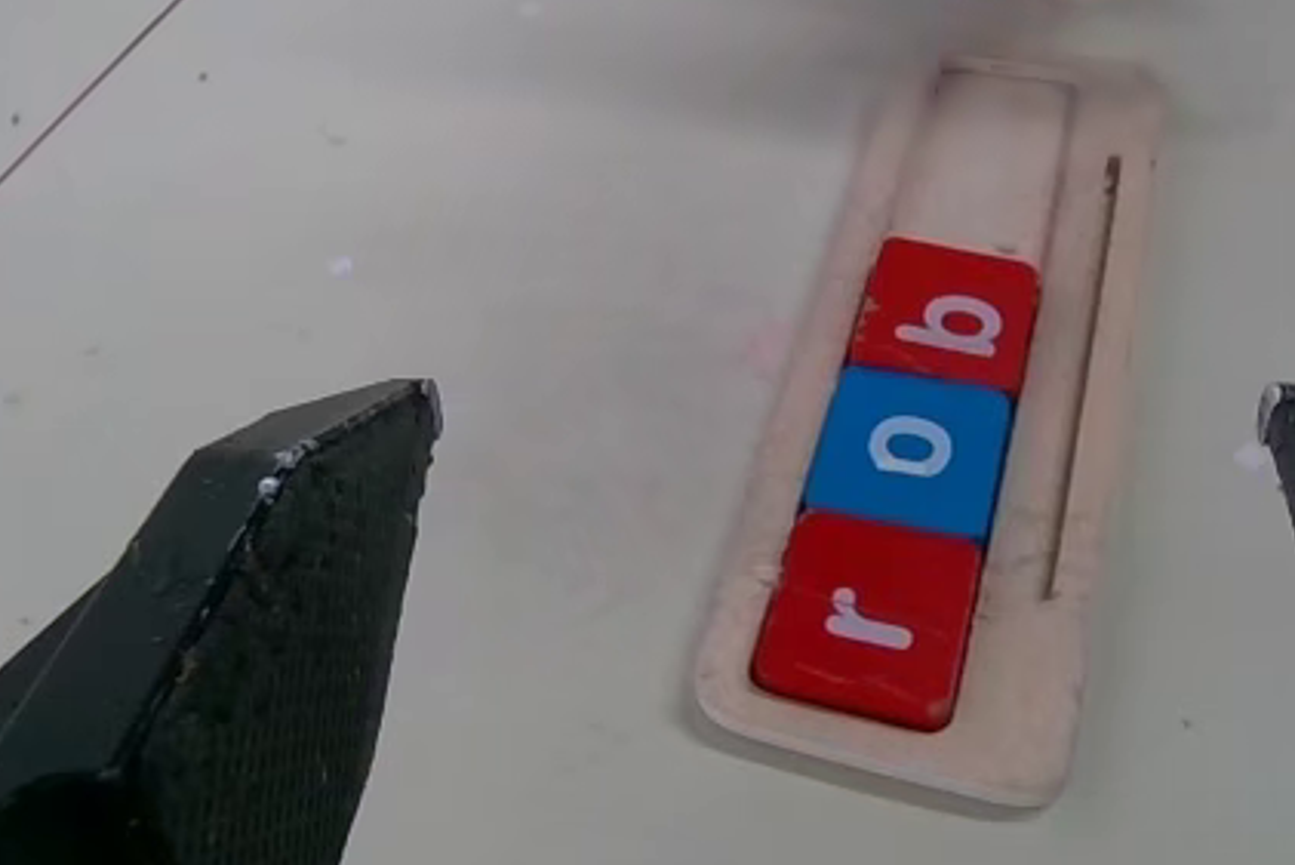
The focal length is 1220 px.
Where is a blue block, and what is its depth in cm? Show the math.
Position in the image: (908, 450)
Opposite edges: (824, 433), (1001, 468)
Size in pixels = √((1001 − 824)² + (468 − 433)²) = 180 px
Actual size ≈ 3.0 cm
Distance = focal length × actual size / size in pixels = 1220 × 3.0 / 180 = 20.3 cm
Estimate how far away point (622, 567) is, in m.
0.19
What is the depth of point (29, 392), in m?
0.23
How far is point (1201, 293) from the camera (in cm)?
22.2
